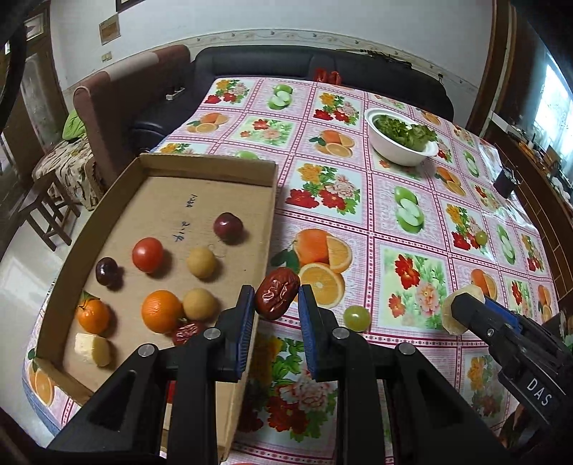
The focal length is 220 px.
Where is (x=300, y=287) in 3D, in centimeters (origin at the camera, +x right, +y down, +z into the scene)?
(1.4, 2.9, 11.9)

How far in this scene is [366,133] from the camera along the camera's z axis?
0.378 metres

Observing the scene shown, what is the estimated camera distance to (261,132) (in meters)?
0.361

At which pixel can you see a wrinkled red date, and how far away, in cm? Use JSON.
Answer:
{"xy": [276, 297], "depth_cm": 11.1}

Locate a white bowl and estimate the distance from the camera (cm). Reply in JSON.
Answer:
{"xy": [401, 150], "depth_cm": 28.4}

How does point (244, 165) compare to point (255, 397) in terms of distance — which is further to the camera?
point (244, 165)

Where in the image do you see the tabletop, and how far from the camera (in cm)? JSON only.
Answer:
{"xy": [412, 221], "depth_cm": 25.4}

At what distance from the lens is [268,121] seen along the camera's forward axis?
1.262 ft

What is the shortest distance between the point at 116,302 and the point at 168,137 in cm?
32.1

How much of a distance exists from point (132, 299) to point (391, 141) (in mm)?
388

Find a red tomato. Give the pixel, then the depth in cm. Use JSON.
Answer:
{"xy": [147, 254], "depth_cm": 17.6}

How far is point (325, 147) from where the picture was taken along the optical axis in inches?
13.47

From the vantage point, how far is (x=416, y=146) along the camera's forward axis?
308 mm

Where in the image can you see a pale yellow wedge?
(92, 348)

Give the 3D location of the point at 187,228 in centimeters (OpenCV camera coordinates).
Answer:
(-9.6, -0.6, 22.8)

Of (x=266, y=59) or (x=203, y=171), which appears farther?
(x=266, y=59)

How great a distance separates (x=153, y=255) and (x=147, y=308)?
0.180 feet

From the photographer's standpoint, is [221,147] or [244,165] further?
[221,147]

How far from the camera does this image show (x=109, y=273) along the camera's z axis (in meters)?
0.167

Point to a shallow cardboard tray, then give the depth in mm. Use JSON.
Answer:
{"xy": [107, 229], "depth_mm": 215}

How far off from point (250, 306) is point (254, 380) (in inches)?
3.64

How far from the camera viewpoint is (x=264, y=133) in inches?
14.15

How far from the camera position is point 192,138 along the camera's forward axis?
1.137 ft
